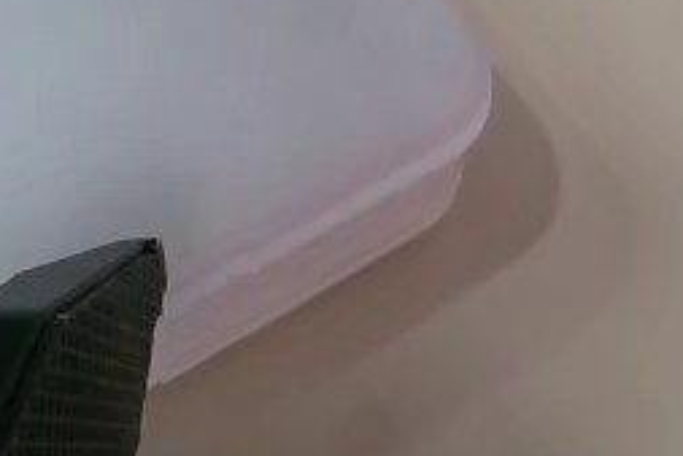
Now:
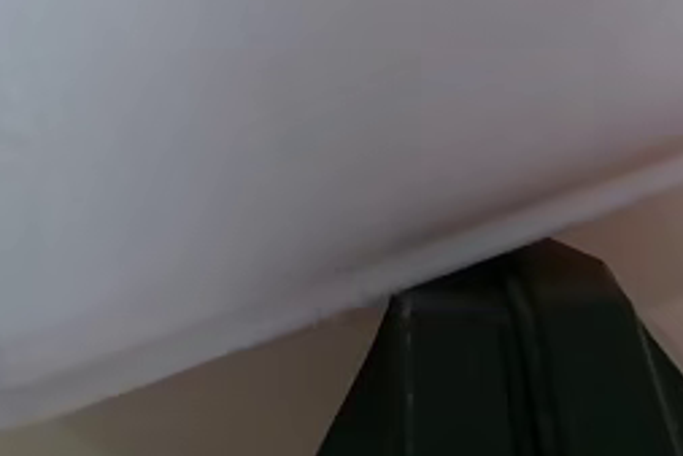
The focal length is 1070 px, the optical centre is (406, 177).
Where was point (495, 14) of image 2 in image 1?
[351, 127]
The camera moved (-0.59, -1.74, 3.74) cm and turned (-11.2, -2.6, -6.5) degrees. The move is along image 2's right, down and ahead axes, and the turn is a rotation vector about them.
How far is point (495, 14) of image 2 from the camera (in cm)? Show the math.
Match in image 1: (351, 127)
Lens distortion: small
Corrected for the turn = (351, 127) rotated by (11.2, 2.6, 6.5) degrees = (417, -90)
Parallax in y = -90 - 14 = -104 px
Pixels from centre = -90 - 177 = -267 px
Depth = (focal length × move down - pixels from centre × move ahead) / parallax = (1070 × (-1.74) - (-267) × 3.74) / (-104) = (-1861.8 - (-998.58)) / (-104) = -863.22 / (-104) = 8.3 cm
